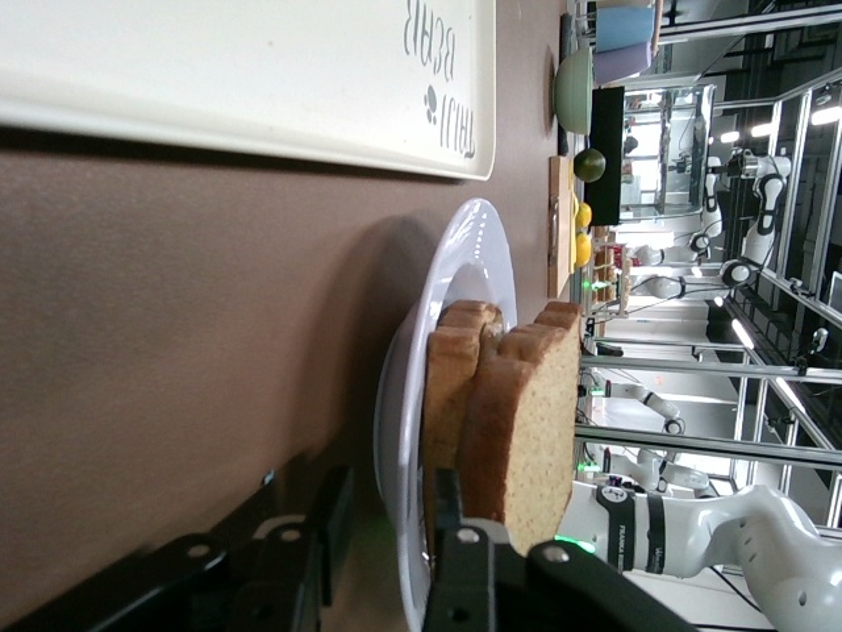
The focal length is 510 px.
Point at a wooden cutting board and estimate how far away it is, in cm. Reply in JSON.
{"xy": [562, 200], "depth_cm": 88.5}
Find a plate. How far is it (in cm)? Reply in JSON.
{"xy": [471, 262], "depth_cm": 25.9}
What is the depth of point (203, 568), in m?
0.10
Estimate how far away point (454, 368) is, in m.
0.18
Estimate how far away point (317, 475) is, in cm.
17.6
